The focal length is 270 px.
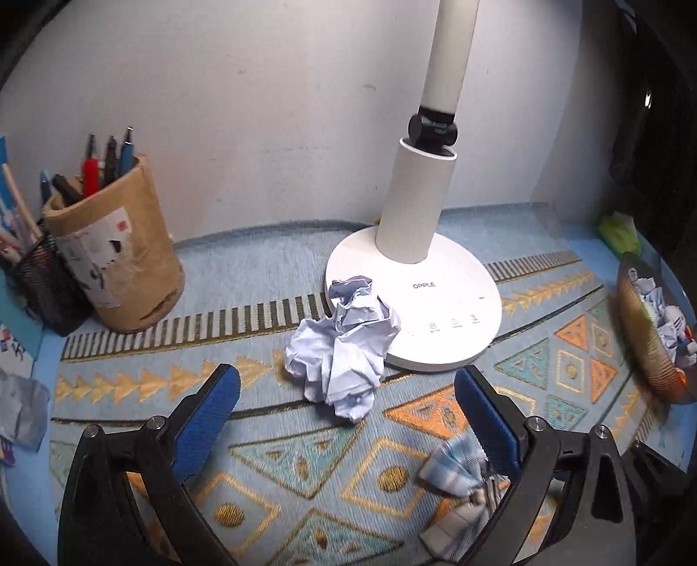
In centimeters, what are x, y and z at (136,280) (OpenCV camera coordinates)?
(-14.9, -0.8, 14.8)

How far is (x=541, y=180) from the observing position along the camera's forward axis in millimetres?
305

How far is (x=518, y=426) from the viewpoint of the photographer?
0.206 ft

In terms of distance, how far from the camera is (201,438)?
71 millimetres

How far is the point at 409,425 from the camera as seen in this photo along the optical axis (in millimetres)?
153

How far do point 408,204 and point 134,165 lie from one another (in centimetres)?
20.3

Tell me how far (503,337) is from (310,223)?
21.6 cm

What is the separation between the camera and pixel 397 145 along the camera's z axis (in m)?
0.227

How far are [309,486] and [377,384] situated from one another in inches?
2.91

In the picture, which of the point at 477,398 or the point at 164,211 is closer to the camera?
the point at 477,398

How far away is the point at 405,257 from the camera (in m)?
0.227

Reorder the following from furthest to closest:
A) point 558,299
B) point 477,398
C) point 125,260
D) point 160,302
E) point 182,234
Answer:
point 558,299 → point 182,234 → point 160,302 → point 125,260 → point 477,398

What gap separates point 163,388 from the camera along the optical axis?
0.485 feet

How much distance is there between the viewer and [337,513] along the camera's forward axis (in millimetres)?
112

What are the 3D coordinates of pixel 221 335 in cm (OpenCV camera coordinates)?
(-9.2, 3.3, 18.4)

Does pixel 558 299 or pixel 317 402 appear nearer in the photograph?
pixel 317 402

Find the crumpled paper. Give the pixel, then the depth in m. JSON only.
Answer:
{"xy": [344, 344], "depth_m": 0.138}

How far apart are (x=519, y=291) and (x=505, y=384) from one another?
0.121m
